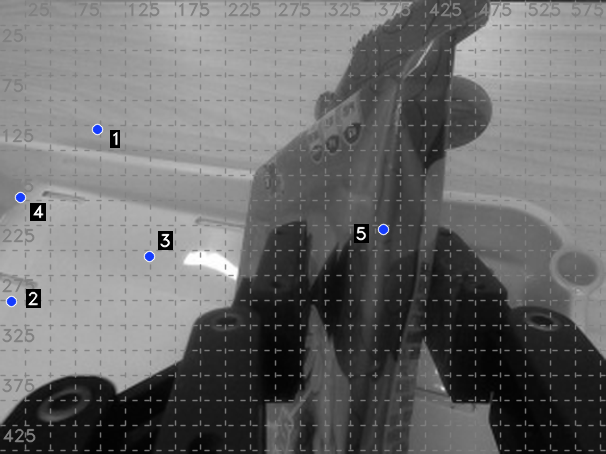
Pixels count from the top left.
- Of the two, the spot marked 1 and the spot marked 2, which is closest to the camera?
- The spot marked 2.
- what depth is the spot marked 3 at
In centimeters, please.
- 22.8 cm.
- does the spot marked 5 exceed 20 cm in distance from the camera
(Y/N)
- N.
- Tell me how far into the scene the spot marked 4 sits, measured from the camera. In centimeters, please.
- 26.8 cm.
